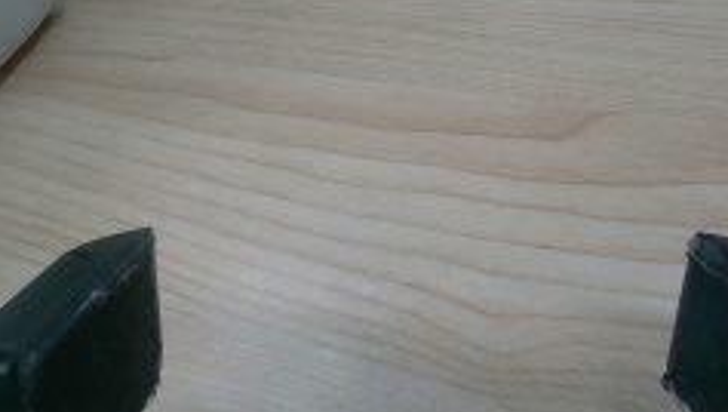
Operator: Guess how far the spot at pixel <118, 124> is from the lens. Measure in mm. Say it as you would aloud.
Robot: one hundred ninety-nine millimetres
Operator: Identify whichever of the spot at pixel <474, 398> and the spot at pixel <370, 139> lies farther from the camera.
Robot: the spot at pixel <370, 139>
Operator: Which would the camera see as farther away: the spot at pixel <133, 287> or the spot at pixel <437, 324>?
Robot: the spot at pixel <437, 324>
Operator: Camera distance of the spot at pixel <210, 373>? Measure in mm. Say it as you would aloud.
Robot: one hundred thirty-seven millimetres
